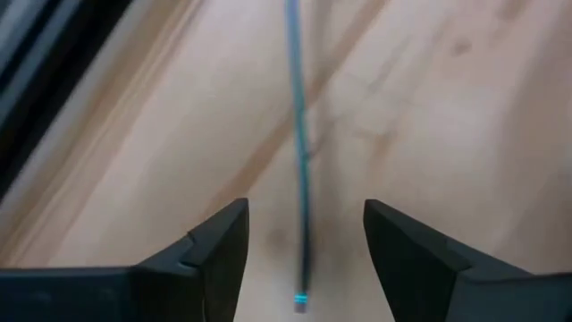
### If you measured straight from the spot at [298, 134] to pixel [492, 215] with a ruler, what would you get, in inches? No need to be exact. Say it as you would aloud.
three inches

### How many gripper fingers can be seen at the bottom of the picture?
There are two gripper fingers.

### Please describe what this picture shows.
A blurry view of a thin teal strip or cord with a light blue band near its lower end, lying on a pale wood-look surface between dark gripper fingers, with a dark object at the upper left.

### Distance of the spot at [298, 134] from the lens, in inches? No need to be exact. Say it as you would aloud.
five inches

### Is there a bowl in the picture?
No, there is no bowl in view.

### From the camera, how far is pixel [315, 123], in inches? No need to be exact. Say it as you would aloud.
five inches

